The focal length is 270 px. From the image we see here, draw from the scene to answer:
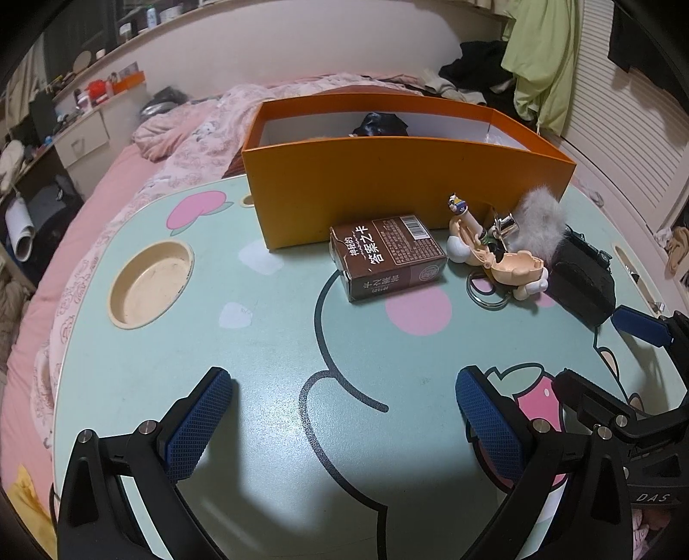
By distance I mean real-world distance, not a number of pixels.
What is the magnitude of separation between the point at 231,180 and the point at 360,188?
0.489ft

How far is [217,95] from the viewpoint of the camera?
0.912 m

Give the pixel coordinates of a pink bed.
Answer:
(129, 172)

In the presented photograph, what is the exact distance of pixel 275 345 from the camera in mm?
122

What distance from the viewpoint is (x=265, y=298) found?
0.453ft

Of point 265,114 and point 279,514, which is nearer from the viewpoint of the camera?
point 279,514

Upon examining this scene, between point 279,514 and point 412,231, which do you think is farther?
point 412,231

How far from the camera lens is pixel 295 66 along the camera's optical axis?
892 millimetres

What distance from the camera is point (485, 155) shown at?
12.0cm

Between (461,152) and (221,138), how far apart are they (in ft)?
1.952

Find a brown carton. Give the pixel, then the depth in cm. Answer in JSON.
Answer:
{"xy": [388, 254], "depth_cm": 13.0}

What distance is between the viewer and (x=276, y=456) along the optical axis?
91mm

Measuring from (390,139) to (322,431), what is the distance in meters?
0.134

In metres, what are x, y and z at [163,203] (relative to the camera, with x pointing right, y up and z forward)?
(-0.175, 0.086, 0.203)

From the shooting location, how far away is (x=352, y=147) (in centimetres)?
11.1

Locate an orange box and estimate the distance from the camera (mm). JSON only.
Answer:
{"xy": [388, 190], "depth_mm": 135}

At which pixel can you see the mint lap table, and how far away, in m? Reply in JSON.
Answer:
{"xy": [267, 431], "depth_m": 0.098}

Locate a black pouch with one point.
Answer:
[581, 280]

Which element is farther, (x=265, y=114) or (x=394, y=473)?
(x=265, y=114)

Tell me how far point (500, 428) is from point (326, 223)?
13.2 cm

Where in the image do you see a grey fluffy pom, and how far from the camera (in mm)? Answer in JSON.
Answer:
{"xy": [538, 220], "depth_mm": 131}

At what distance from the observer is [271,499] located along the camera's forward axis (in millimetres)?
79

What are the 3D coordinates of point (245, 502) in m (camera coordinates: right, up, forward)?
(-0.040, -0.085, 0.077)
